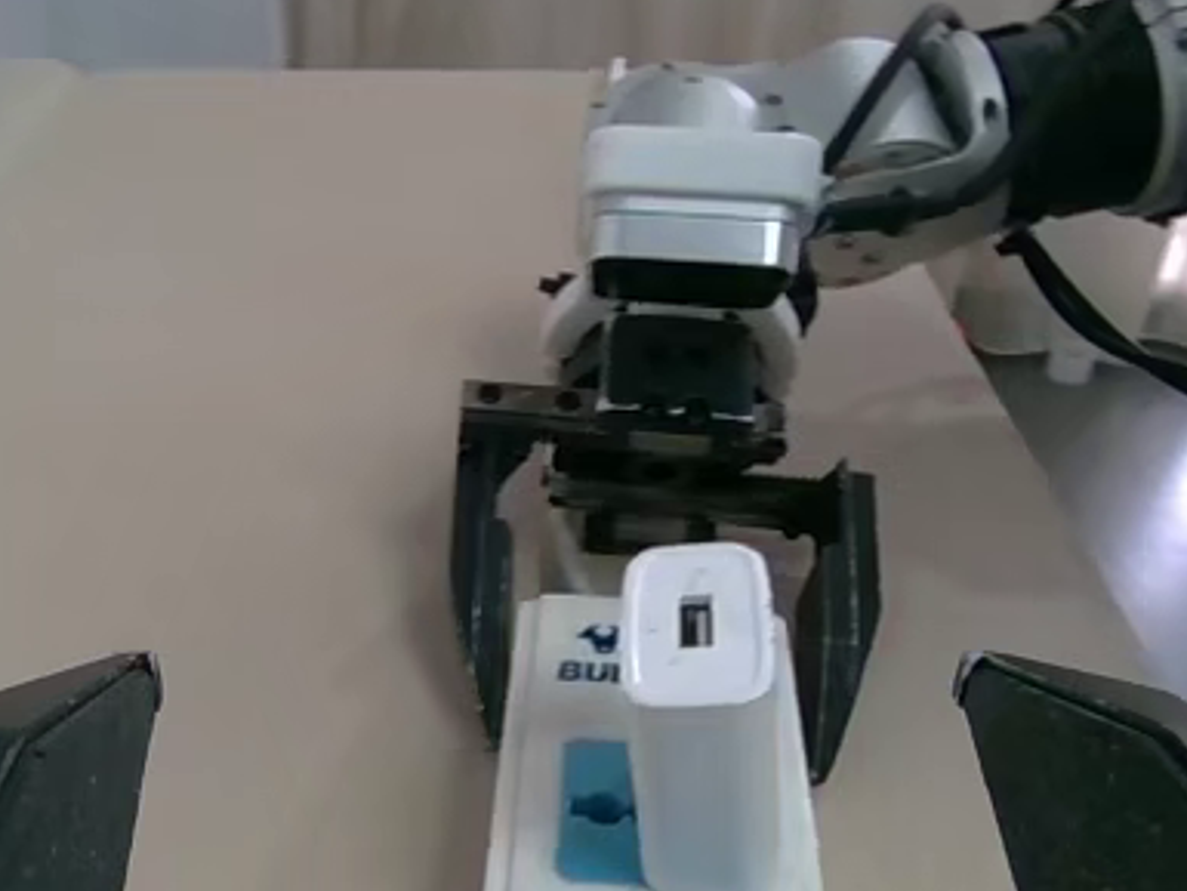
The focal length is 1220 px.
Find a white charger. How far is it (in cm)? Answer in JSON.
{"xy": [698, 624], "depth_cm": 18.7}
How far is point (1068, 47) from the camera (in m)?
0.32
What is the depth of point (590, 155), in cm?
25.2
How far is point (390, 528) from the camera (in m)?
0.35
